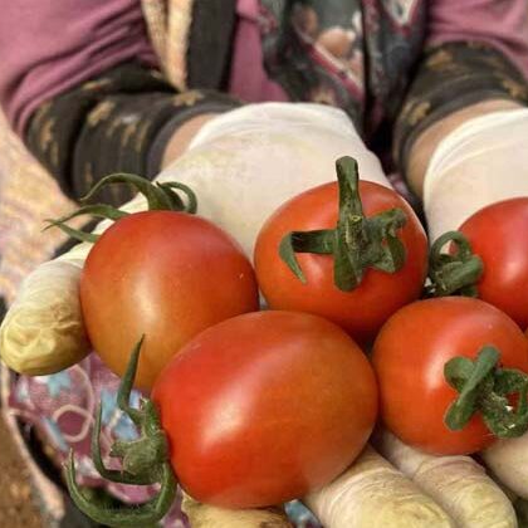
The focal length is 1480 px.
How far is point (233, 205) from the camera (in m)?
0.502
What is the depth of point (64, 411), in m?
0.623
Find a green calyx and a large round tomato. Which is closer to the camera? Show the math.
Green calyx: pixel (138, 184), depth ≈ 44.6 cm
Large round tomato: pixel (265, 409), depth ≈ 39.3 cm
Depths: 39.3 < 44.6
Closer to the camera: large round tomato
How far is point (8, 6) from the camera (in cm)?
64.9
